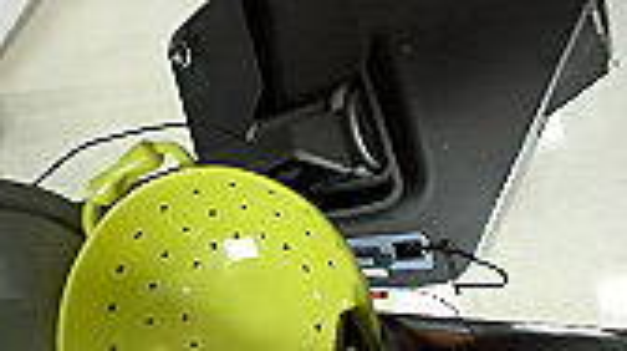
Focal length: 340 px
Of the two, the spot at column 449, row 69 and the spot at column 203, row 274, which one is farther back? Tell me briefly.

Farther: the spot at column 449, row 69

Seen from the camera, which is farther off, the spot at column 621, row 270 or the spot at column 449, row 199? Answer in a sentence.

The spot at column 621, row 270, it's more distant.

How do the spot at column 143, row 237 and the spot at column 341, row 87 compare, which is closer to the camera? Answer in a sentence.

The spot at column 143, row 237 is nearer the lens.

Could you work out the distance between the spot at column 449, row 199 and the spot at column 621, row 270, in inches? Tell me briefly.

About 18.5 inches.

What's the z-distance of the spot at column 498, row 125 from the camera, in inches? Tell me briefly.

Roughly 14.9 inches.

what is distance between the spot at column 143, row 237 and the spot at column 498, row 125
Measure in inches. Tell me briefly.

~14.6 inches

